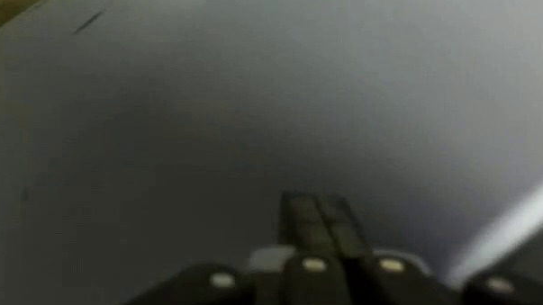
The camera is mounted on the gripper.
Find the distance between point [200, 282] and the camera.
0.116 m

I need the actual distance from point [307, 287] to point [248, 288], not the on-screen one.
0.011 m

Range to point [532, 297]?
0.119 m

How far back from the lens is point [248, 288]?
0.117 m

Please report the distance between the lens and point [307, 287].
0.114 m

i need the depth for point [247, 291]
0.117 m

